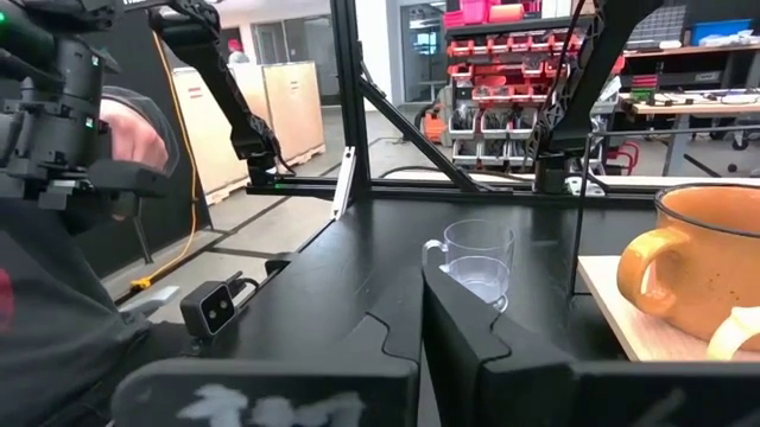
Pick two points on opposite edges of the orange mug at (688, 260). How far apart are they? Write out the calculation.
Real size ≈ 12.3 cm
Edge pixels: (688, 184), (688, 333)
Size in pixels = 333 - 184 = 149 px
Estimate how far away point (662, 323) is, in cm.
30.4
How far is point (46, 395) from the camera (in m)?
0.572
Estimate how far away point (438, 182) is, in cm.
76.3
